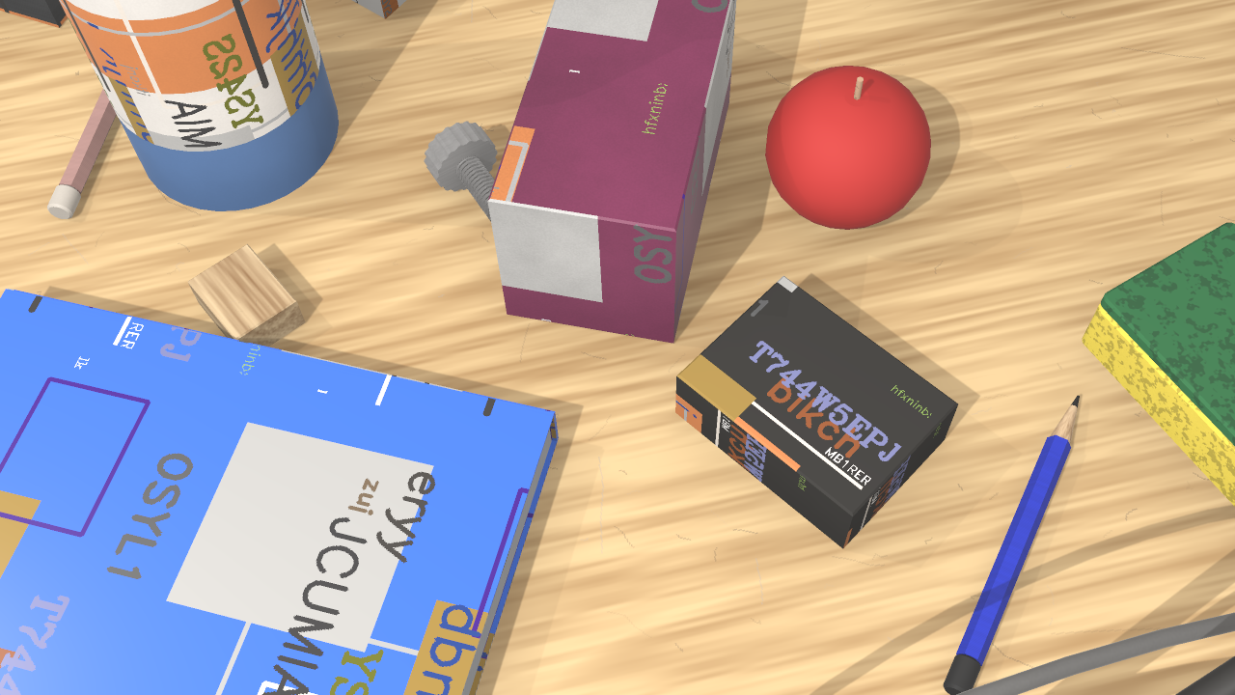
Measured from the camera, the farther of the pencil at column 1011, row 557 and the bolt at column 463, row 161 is the bolt.
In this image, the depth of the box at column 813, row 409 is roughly 49.7 centimeters.
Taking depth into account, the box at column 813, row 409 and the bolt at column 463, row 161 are 18.5 centimeters apart.
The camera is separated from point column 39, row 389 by 51.8 centimeters.
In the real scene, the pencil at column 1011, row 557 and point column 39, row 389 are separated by 36.4 centimeters, point to point.
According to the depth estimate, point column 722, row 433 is 51.1 centimeters from the camera.
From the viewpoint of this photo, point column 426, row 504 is 49.0 centimeters away.
